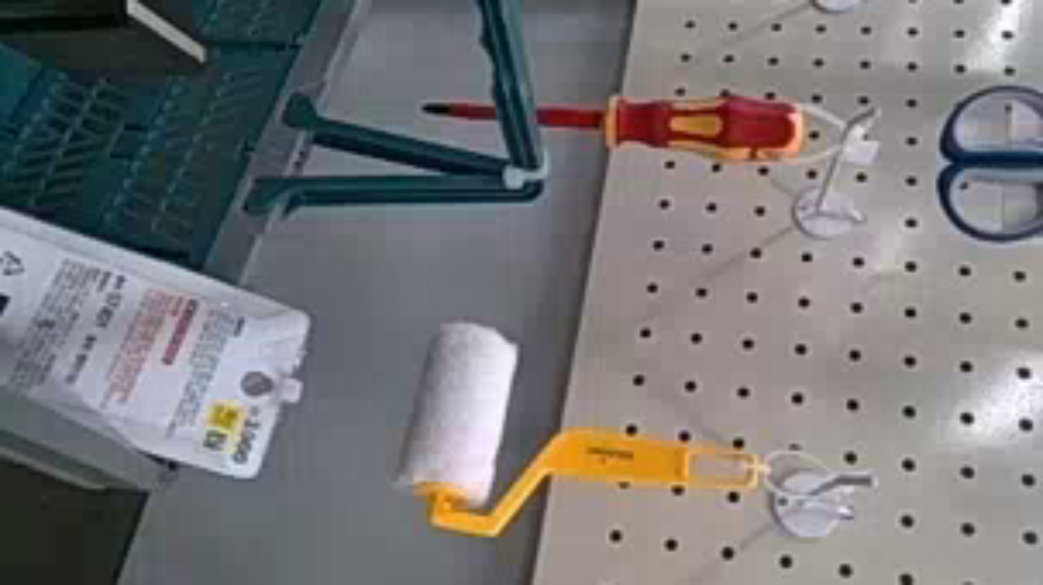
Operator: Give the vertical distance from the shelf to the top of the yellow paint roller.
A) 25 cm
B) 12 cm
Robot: B
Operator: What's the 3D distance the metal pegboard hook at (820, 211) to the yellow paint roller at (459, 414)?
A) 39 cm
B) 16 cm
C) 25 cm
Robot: C
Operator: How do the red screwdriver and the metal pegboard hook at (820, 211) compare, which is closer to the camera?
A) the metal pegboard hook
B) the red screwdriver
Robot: B
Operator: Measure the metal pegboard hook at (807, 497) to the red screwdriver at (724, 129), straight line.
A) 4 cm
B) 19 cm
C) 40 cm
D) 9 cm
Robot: B
